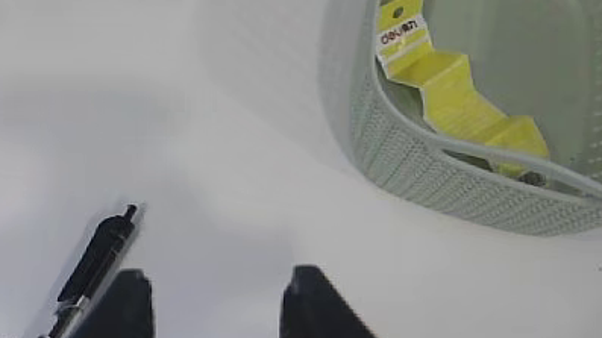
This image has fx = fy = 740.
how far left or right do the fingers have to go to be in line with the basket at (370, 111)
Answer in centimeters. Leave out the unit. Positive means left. -7.6
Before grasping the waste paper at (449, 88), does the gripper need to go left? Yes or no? No.
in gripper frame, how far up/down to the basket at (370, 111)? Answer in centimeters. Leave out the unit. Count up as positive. -5.8
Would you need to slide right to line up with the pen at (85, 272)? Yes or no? No.
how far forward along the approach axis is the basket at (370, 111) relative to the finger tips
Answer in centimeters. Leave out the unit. 21.2
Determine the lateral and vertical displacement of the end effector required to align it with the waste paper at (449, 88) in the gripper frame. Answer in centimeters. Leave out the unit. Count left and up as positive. -13.6, -7.5
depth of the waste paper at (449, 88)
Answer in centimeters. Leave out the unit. 41.4
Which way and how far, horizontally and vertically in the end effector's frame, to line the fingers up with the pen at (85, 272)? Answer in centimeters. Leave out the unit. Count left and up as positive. 5.7, -13.2
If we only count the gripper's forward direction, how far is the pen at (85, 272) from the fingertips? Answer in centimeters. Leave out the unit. 19.7
